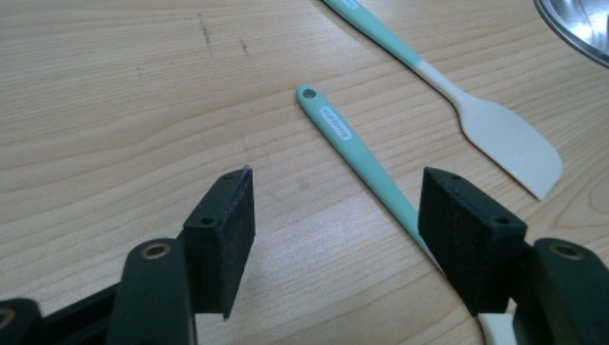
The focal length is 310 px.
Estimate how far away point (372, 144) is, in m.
0.173
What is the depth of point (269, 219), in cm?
14.8
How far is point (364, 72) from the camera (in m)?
0.198
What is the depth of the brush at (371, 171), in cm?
16.2
